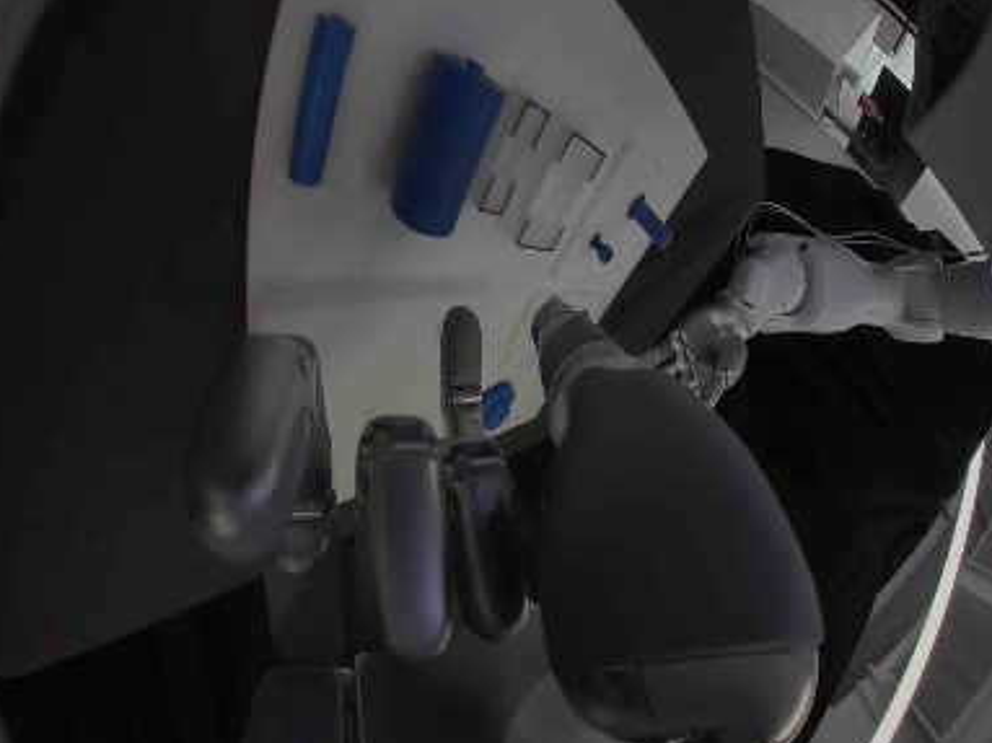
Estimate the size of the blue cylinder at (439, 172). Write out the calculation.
Actual span: about 6.1 cm
Endpoints: (422, 231), (473, 63)
Span in the image = sqrt((473 - 422)^2 + (231 - 63)^2) = 176 px
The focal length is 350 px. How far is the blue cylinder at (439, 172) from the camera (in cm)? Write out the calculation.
Depth = focal length * actual span / span in the image = 350 * 6.1 / 176 = 12.1 cm
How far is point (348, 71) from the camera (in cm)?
9.4
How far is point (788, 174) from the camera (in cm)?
104.6
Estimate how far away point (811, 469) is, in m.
0.765
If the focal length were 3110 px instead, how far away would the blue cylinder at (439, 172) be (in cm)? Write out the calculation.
Depth = focal length * actual span / span in the image = 3110 * 6.1 / 176 = 107.8 cm
